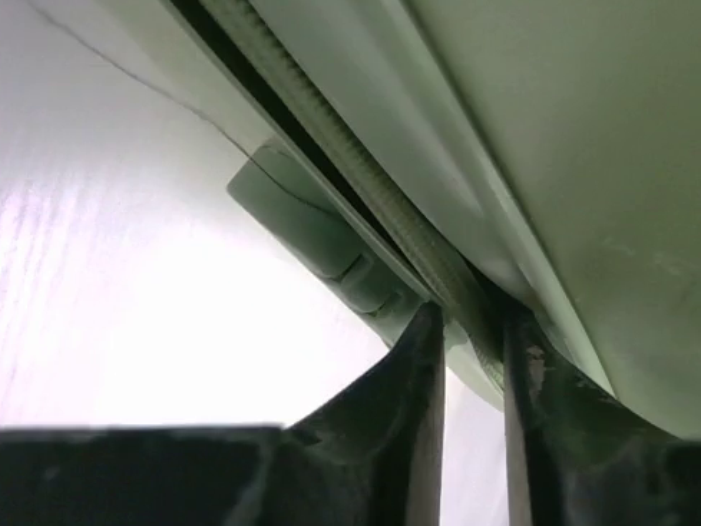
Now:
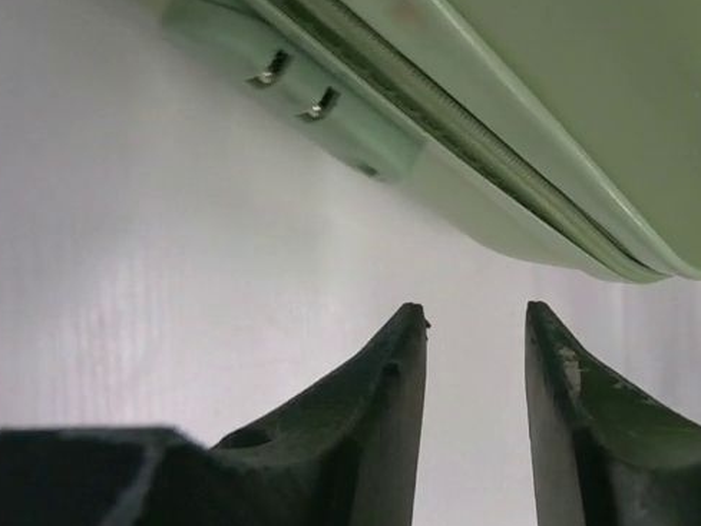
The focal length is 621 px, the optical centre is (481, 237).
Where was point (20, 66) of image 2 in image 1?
[30, 75]
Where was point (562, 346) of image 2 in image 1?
on the gripper
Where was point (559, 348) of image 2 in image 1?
on the gripper
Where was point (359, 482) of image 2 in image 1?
on the gripper
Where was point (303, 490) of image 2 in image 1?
on the gripper
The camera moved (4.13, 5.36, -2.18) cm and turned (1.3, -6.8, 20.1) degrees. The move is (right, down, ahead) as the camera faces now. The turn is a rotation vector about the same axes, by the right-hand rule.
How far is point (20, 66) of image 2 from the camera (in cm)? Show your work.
In image 1: (30, 75)
Lens distortion: small
Corrected for the turn = (30, 75) rotated by (-1.3, 6.8, -20.1) degrees = (111, 241)
Shift in y = 241 − 66 = 175 px
Pixels from centre = 241 − 237 = 4 px
Depth = (focal length × move down − pixels from centre × move ahead) ÷ shift = (621 × 5.36 − 4 × (-2.18)) ÷ 175 = (3328.56 − (-8.72)) ÷ 175 = 3337.28 ÷ 175 = 19.1 cm
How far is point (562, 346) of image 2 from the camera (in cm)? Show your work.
In image 1: it moves with the camera, so can't triangulate
Depth by eye ≈ 11.0 cm
